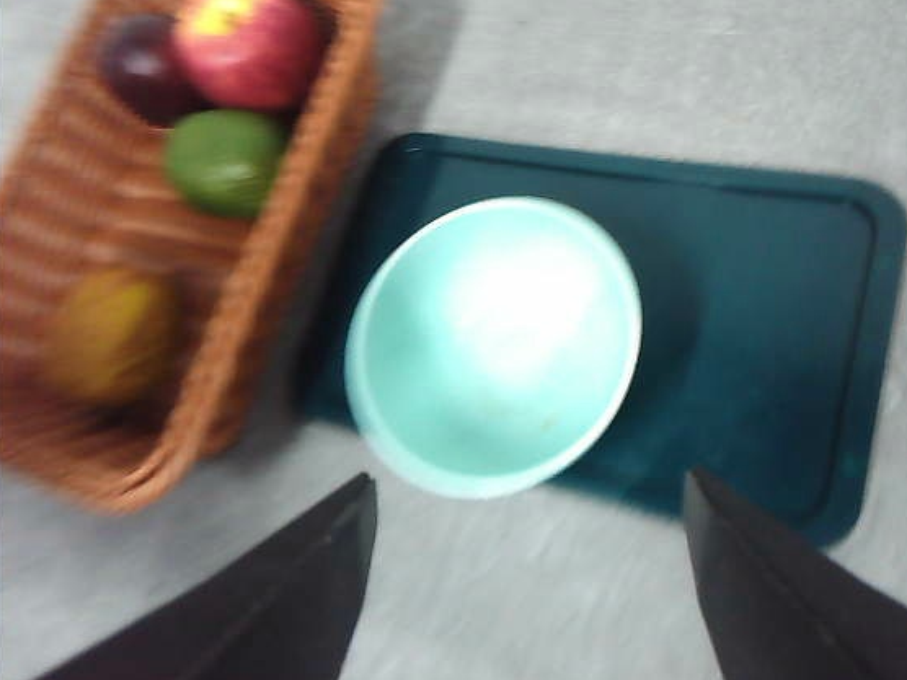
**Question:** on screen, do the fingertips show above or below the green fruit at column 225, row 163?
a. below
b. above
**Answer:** a

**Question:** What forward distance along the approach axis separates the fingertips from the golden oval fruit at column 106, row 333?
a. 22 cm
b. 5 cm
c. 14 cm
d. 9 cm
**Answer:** a

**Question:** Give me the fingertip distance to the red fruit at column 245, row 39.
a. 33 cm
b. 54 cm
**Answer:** a

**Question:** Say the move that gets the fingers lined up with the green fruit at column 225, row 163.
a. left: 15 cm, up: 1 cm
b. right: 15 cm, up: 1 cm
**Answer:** a

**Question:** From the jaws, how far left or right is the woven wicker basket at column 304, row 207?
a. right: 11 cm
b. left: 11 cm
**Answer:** b

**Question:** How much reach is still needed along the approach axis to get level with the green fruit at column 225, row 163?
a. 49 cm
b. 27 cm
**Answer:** b

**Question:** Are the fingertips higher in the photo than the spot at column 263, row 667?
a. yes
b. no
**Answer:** a

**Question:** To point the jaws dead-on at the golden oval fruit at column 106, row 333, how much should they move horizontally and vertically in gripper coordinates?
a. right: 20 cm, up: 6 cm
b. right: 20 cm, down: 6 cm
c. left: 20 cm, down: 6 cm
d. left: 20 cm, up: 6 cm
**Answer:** c

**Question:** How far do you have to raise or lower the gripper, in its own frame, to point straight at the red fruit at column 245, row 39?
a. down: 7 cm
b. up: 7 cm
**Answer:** b

